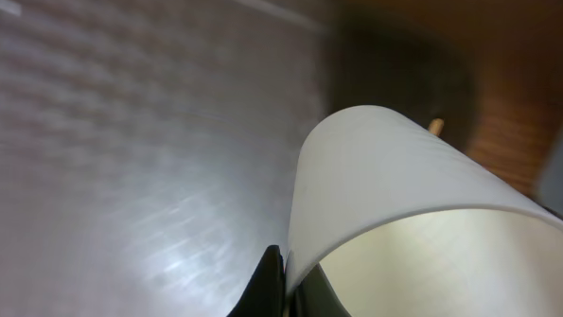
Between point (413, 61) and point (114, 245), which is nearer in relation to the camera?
point (413, 61)

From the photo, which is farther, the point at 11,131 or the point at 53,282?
the point at 53,282

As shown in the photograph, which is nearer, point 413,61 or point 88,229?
point 413,61

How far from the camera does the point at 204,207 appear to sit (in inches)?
7.87

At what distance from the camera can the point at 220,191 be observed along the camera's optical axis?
19.7cm

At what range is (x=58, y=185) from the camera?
196 millimetres

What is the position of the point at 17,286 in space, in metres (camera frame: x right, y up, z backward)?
(-0.184, -0.089, -0.212)

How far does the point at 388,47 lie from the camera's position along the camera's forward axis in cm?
17.8

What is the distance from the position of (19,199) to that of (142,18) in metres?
0.142

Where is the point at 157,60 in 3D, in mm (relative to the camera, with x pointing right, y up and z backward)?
(-73, 58, -179)

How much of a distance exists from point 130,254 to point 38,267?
65 millimetres

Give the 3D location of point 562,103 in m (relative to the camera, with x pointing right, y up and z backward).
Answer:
(0.172, 0.034, -0.185)

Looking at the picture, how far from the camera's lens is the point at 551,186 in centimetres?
19.5

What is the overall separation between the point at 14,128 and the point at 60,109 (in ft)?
0.105

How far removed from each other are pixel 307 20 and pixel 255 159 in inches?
3.44

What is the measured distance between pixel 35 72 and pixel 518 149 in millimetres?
299

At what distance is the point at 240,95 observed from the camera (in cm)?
18.4

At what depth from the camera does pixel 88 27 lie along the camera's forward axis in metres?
0.175

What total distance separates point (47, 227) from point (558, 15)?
0.342m

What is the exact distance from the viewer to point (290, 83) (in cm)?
18.3

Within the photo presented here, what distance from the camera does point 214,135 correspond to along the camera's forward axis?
0.622 feet
